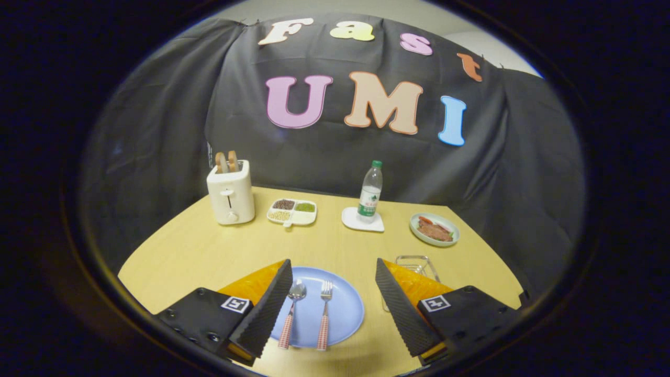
the spoon at (291,312)-the spot at (472,236) closer to camera	the spoon at (291,312)
the blue plate at (343,308) camera distance	23.6 cm
distance camera to the white toaster at (230,197)	38.5 cm
the spot at (399,163) observed depth	75.6 cm
the spot at (467,142) distance from lens	68.5 cm
line length the blue plate at (343,308) to the spot at (399,163)	71.1 cm
